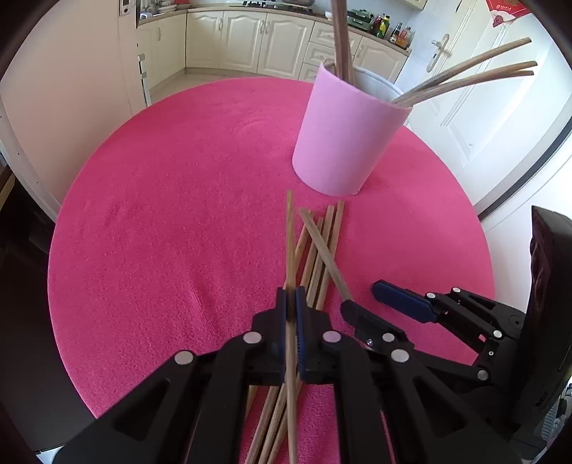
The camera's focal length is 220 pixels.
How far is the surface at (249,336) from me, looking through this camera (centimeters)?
about 8.0 cm
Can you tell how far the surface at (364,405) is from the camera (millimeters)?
about 47 mm
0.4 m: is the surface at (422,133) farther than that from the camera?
yes
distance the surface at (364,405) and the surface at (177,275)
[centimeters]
about 14.7 cm
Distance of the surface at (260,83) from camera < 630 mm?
yes
